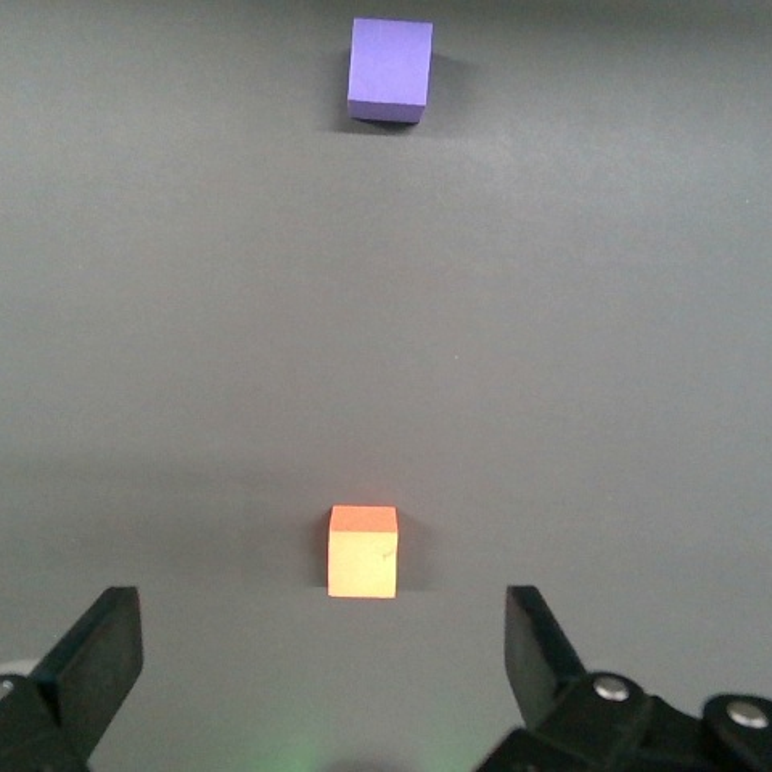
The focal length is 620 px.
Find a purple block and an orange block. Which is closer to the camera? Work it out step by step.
Purple block: at (390, 69), depth ≈ 47.7 cm
Orange block: at (362, 554), depth ≈ 54.5 cm
Comparison: 47.7 < 54.5
Closer to the camera: purple block
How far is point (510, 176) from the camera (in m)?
0.541
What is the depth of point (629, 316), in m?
0.560
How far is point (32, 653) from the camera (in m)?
0.640
